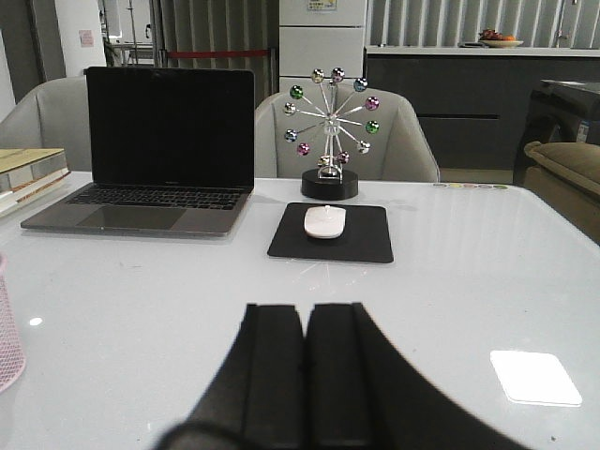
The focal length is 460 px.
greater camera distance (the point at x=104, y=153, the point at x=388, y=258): The point at x=104, y=153
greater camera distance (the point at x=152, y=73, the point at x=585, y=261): The point at x=152, y=73
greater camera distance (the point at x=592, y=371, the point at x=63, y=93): The point at x=63, y=93
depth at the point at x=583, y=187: 129.8 centimetres
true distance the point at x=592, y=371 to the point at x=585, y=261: 23.8 centimetres
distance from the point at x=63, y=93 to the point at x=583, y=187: 142.1 centimetres
